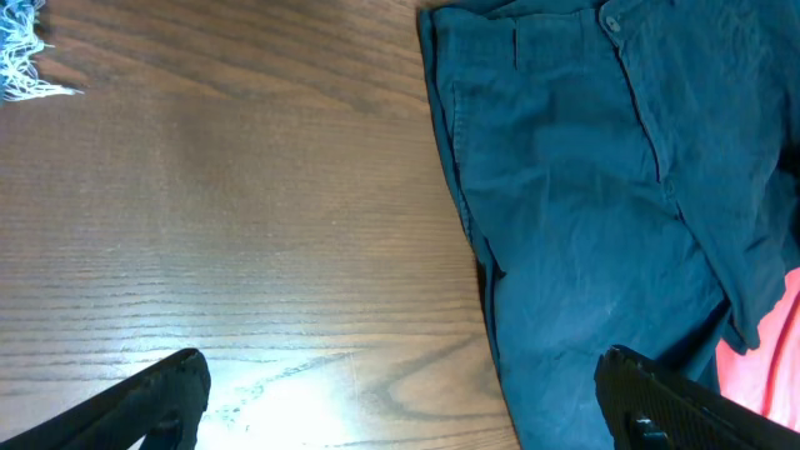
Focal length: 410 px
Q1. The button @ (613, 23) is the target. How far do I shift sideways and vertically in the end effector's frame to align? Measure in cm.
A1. 19.4 to the right, then 7.6 up

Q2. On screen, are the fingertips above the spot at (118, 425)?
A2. yes

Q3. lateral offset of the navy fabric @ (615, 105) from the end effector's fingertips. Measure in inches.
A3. 7.8 to the right

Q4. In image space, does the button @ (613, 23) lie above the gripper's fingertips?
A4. yes

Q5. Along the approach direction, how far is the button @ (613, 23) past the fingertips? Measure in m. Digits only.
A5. 0.348

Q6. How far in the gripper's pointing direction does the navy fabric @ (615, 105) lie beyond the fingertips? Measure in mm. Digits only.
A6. 320

